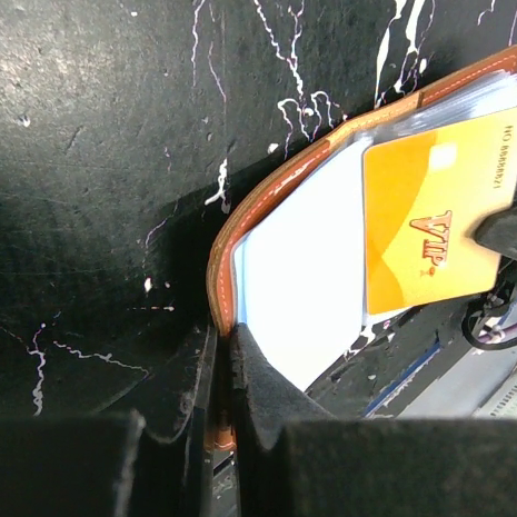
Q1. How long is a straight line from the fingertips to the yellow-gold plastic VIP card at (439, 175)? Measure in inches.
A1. About 4 inches.

